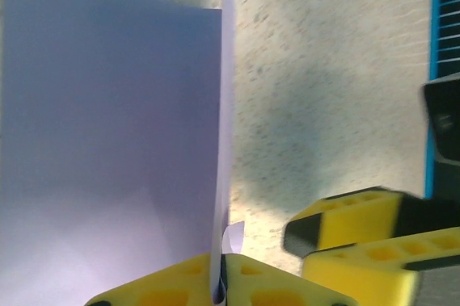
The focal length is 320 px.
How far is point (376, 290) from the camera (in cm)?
10.5
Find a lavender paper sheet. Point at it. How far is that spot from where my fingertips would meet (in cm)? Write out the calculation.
Where the fingertips would meet: at (220, 269), depth ~ 9.3 cm
Lavender paper sheet: at (111, 93), depth ~ 13.3 cm
Ahead = object depth - fingertip depth = 13.3 - 9.3 = 4.0 cm
Right of the fingertips ~ -4.5 cm
Down from the fingertips ~ -6.0 cm
Total distance = sqrt(ahead**2 + right**2 + down**2) = sqrt(4.0**2 + (-4.5)**2 + (-6.0)**2) = 8.5 cm
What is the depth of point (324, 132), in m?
0.26
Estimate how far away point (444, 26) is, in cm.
50.1
